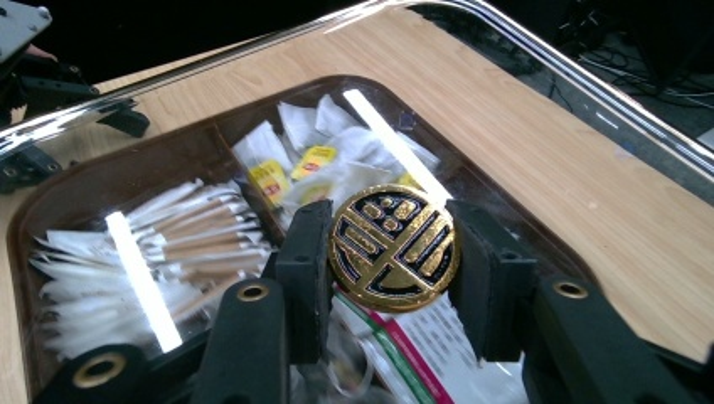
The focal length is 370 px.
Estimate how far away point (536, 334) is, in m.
0.069
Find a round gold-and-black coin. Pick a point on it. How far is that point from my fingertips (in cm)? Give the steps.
Where the fingertips would meet: pixel (385, 230), depth ≈ 11.2 cm
Round gold-and-black coin: pixel (378, 249), depth ≈ 8.8 cm
Ahead = object depth - fingertip depth = 8.8 - 11.2 = -2.4 cm
Right of the fingertips ≈ -0.4 cm
Down from the fingertips ≈ 0.3 cm
Total distance = √(ahead² + right² + down²) = √((-2.4)² + (-0.4)² + 0.3²) = 2.5 cm
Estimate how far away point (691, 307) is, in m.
0.252
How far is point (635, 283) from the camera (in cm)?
26.1
